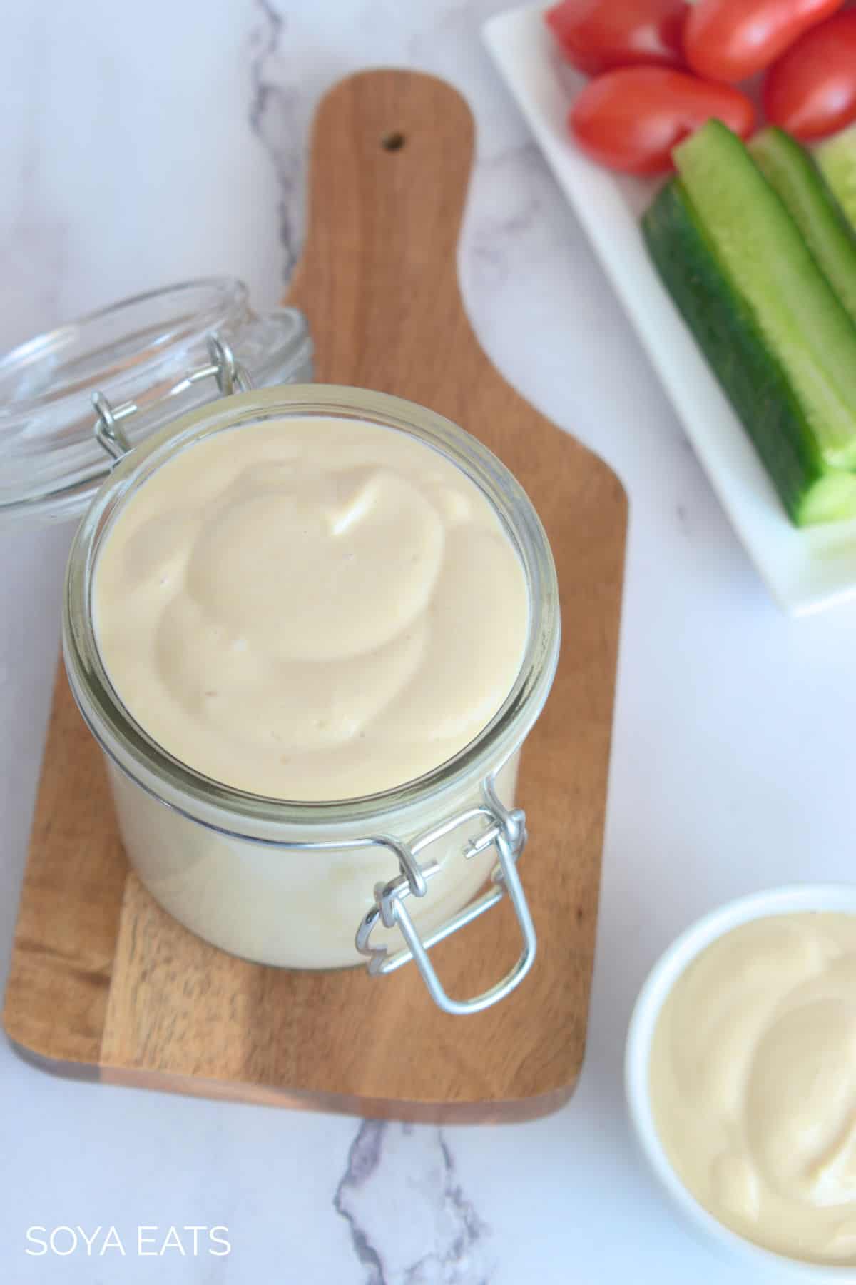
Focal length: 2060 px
Ignore everything else; how wide is the cherry tomato near <650, 116>?
Answer: My estimate is 26 mm.
If you measured the cherry tomato near <650, 116> with a tape, what would you get along its longest side?
Answer: Around 45 mm, longest side.
Determine whether the metal clasp near <417, 886> is narrower than 20 mm. Return a boolean.
Answer: false
How far is the wooden board handle near <384, 228> from the open glass jar near <314, 844>?
Answer: Roughly 197 mm.
